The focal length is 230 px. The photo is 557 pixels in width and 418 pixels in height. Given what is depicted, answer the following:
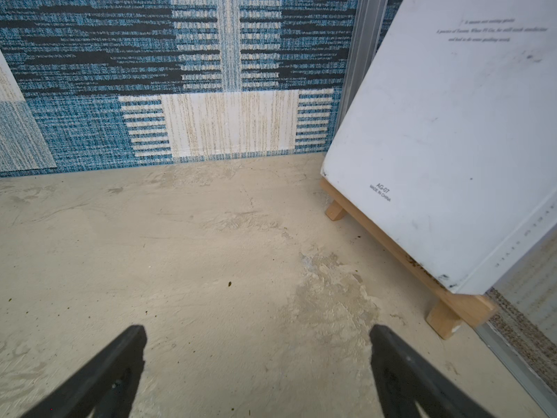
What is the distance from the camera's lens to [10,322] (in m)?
0.189

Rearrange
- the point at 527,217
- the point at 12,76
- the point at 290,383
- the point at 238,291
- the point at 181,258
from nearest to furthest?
the point at 527,217, the point at 290,383, the point at 238,291, the point at 181,258, the point at 12,76

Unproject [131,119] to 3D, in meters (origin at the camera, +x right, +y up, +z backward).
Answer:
(-0.263, 0.149, -0.395)

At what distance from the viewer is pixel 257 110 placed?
0.446m

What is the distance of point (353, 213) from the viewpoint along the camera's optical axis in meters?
0.272

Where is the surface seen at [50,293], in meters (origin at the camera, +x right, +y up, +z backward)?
(-0.227, -0.078, -0.213)

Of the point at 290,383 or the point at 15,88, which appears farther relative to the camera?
the point at 15,88

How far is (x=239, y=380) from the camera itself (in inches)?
6.95

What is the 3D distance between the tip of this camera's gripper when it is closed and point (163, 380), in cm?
13.0

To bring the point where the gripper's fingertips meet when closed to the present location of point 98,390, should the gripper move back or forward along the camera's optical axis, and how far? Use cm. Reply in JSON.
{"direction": "back", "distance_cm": 3.1}

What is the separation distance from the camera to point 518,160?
15.0cm

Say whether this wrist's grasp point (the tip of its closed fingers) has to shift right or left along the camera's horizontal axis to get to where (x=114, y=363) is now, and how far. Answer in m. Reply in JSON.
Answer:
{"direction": "left", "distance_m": 0.045}

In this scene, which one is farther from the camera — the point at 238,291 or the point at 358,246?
the point at 358,246

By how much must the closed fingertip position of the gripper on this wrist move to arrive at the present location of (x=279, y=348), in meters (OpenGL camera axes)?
(0.008, -0.059, -0.103)

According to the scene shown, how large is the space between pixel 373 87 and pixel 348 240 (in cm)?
16.3

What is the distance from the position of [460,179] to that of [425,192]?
0.022 m

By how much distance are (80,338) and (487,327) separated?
0.380 meters

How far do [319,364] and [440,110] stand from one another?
0.206 metres

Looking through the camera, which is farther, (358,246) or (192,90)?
(192,90)

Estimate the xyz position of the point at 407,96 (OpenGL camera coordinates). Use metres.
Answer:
(0.110, 0.091, -0.214)

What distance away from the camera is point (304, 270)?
0.863 ft

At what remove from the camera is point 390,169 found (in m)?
0.219

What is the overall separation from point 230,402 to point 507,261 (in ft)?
0.669

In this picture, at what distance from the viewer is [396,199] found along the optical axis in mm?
211

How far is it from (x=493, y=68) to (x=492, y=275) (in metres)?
0.125

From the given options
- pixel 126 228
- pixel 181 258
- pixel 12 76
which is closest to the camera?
pixel 181 258

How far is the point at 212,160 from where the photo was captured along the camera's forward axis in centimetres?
46.1
